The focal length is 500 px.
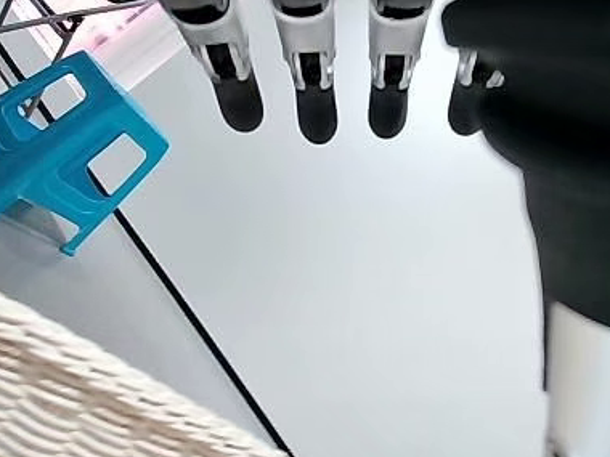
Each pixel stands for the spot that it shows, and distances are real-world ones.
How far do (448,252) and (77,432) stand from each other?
1.887m

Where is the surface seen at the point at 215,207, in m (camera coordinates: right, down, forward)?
(-0.356, -0.081, 2.039)

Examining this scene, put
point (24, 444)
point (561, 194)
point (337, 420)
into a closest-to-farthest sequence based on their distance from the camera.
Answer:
point (561, 194) → point (24, 444) → point (337, 420)

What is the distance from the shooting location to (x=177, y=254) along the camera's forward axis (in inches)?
77.98

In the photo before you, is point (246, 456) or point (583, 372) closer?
point (583, 372)

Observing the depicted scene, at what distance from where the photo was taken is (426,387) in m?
1.851

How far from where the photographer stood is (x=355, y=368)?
73.16 inches

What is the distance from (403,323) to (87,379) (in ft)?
5.838

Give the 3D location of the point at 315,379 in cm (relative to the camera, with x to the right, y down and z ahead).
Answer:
(3.9, 56.7, 184.4)

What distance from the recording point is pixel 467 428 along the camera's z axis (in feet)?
5.966

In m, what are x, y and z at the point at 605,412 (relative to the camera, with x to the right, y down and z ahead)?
(0.043, 0.026, 0.068)

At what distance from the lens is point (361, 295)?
1929 mm

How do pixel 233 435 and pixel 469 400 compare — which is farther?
pixel 469 400

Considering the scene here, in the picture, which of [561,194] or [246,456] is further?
[246,456]

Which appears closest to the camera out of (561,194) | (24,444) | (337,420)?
(561,194)

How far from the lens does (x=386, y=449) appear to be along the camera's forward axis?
5.877 ft

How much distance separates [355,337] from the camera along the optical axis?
188.7cm

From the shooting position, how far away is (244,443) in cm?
25.5

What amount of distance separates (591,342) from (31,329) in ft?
0.687

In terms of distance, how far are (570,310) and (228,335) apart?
74.09 inches

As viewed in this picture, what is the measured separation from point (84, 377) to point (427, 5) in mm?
196

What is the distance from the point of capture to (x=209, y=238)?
1.998 metres

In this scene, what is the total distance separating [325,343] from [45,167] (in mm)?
1113
